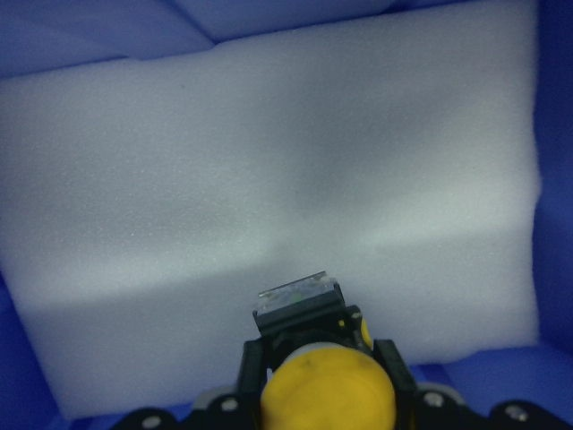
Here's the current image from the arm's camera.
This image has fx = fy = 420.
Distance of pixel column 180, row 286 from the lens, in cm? 23.1
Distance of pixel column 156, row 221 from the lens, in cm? 22.1
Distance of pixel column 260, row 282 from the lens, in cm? 23.1
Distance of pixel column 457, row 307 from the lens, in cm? 23.7
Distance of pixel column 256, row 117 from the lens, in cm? 20.7
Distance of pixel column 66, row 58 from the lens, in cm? 18.2
